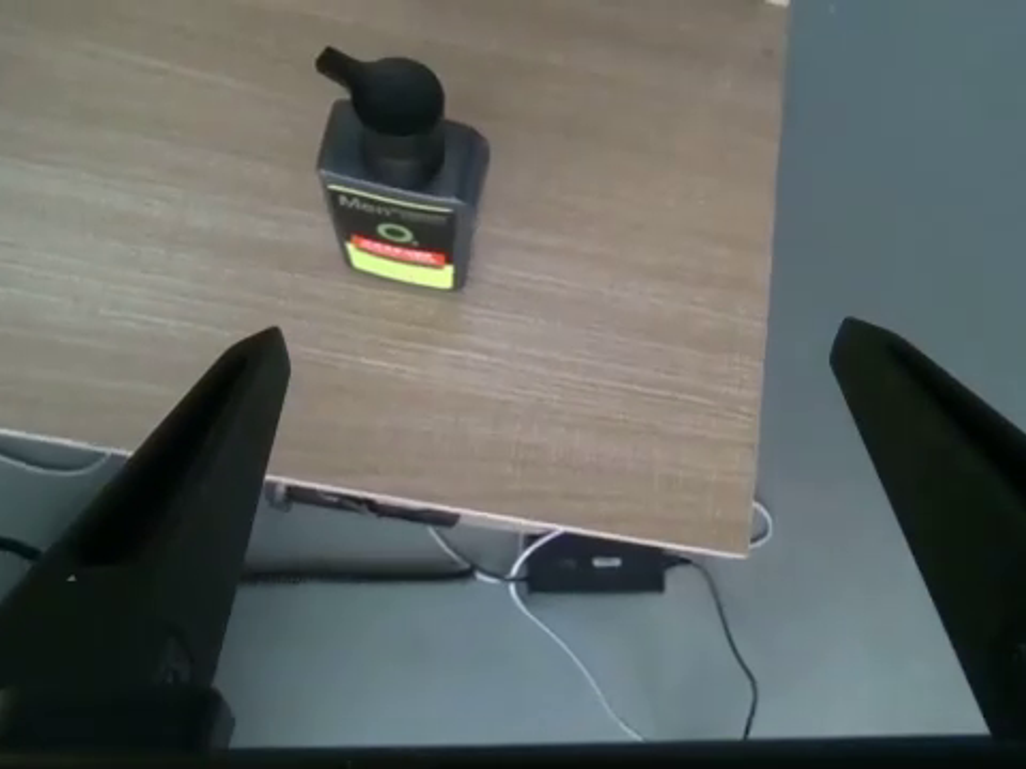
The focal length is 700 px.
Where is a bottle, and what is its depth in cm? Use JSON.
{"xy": [402, 159], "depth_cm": 25.6}
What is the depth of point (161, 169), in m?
0.366
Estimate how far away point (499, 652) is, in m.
1.040
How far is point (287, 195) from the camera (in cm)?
37.1
